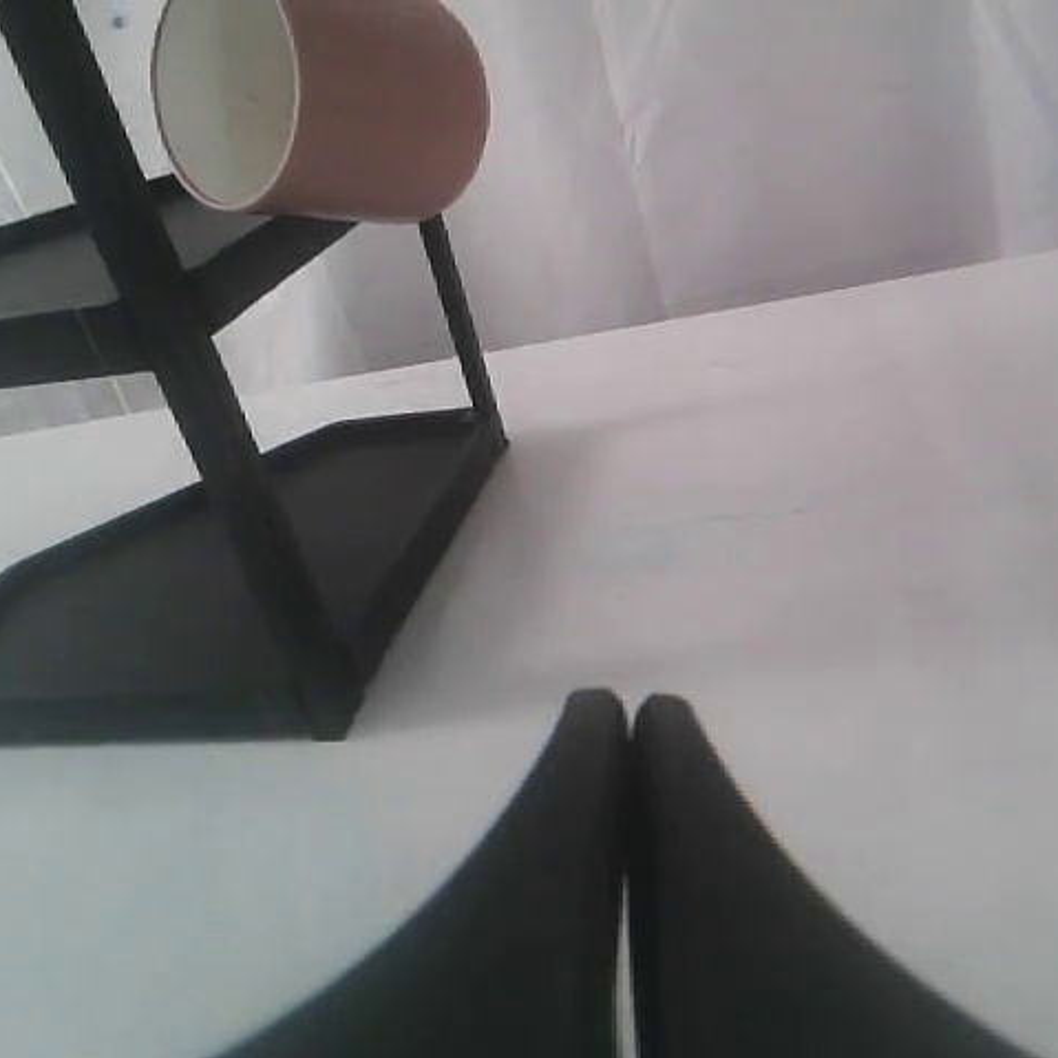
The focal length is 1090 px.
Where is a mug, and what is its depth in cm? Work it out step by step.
Location: (332, 100)
Opposite edges: (155, 111), (489, 111)
Size in the image = 489 − 155 = 334 px
Real size ≈ 11.6 cm
Depth = focal length × real size / size in the image = 1090 × 11.6 / 334 = 37.9 cm
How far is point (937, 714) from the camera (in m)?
0.371
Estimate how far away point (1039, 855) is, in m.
0.313
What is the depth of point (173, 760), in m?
0.445
